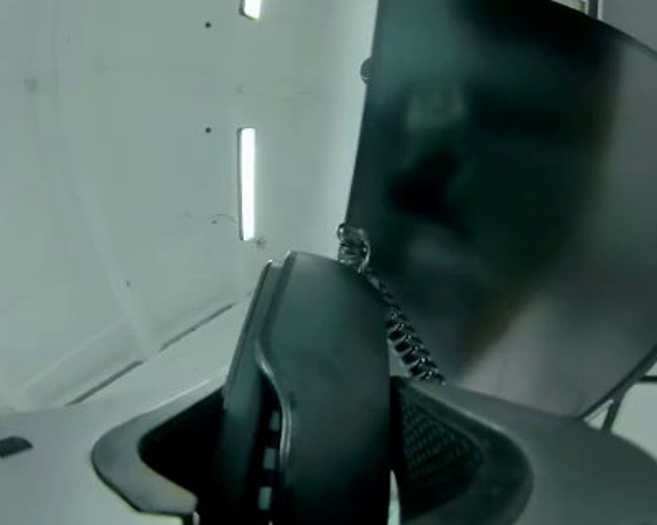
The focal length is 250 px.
Measured from the camera, point (326, 239) is 3.9 m away.
The estimated depth of point (178, 325) from the camera is 2.8 m.
In camera coordinates, point (198, 41) has a depth of 1.6 m.
From the lens, point (134, 241) is about 1.9 m away.
From point (177, 336) to point (198, 41) it is 3.3 m.
Point (177, 336) is at a depth of 2.8 m.
Between point (69, 236) and point (239, 208), the lens is nearest to point (69, 236).
